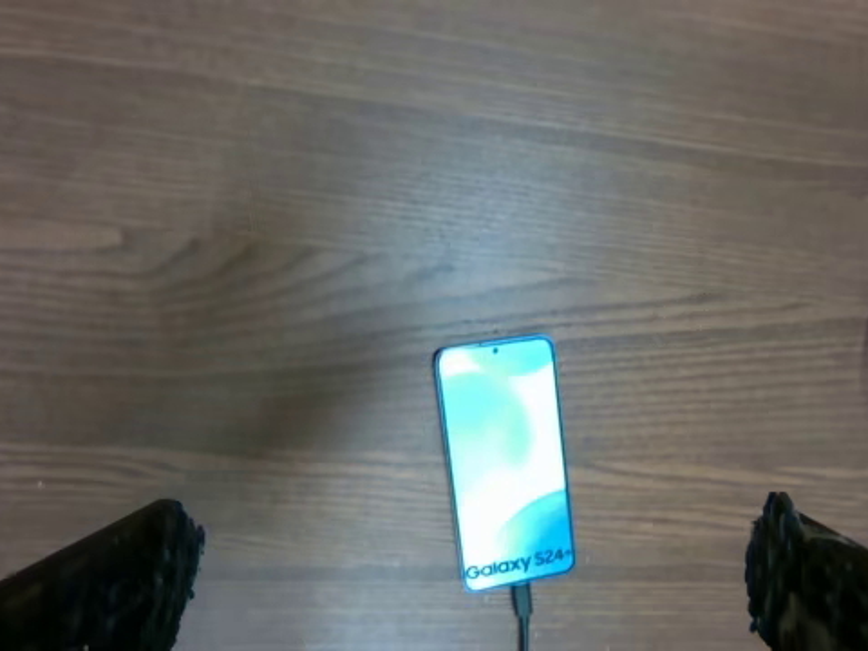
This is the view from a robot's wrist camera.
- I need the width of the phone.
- That'd be about 7.5 cm.
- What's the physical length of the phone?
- Somewhere around 15.8 cm.
